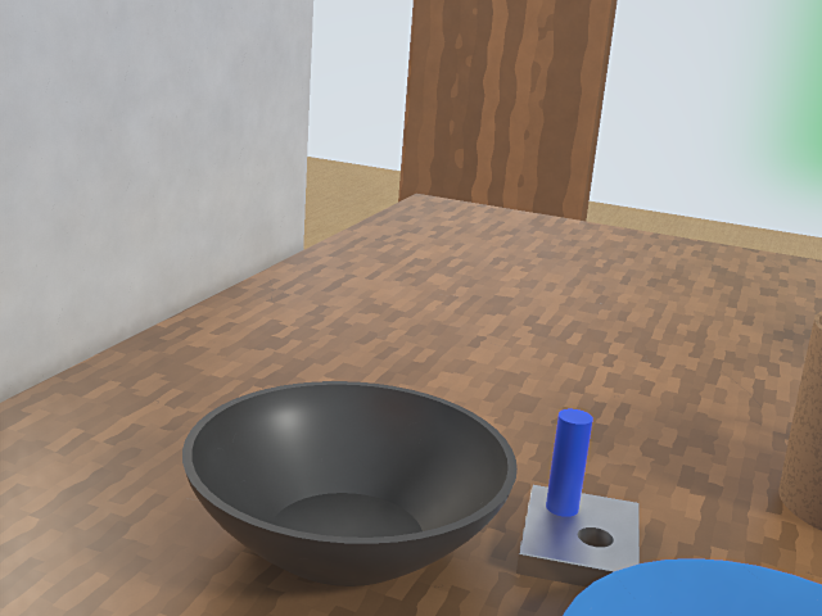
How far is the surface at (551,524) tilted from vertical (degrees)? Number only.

90

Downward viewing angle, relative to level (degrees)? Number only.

20

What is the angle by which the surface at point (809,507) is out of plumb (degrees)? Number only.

2

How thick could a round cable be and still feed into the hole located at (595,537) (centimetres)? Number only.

1.8

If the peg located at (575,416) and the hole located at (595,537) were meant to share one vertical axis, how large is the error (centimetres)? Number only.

2.9

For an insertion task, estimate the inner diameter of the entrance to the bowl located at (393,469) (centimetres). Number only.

14.9

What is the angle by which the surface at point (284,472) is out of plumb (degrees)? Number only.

46

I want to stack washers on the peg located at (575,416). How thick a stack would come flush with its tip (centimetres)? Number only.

5.2

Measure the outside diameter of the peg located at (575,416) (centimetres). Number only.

1.7

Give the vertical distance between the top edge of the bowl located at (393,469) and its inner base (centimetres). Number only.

4.6

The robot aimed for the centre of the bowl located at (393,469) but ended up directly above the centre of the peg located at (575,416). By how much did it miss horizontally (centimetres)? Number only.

11.2

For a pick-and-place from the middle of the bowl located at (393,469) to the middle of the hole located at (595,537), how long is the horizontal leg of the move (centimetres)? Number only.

12.2

